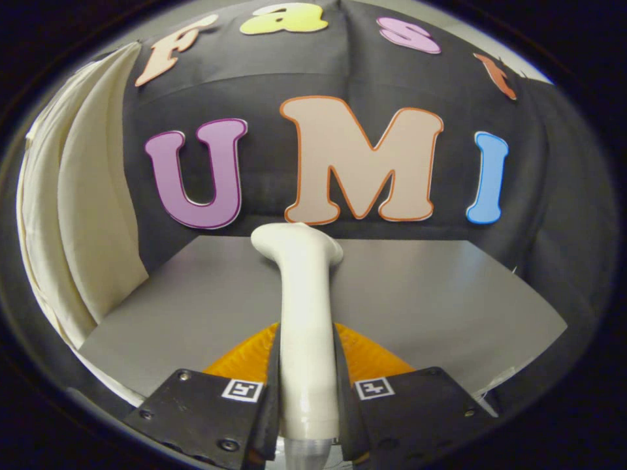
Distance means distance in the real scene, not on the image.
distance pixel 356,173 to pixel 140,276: 42 centimeters.
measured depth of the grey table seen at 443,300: 20 centimeters.
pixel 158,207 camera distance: 43 centimeters.
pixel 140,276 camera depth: 21 centimeters.
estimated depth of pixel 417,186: 41 centimeters.
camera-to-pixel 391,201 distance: 43 centimeters.
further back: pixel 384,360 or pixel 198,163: Pixel 198,163.
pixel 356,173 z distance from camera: 40 centimeters.
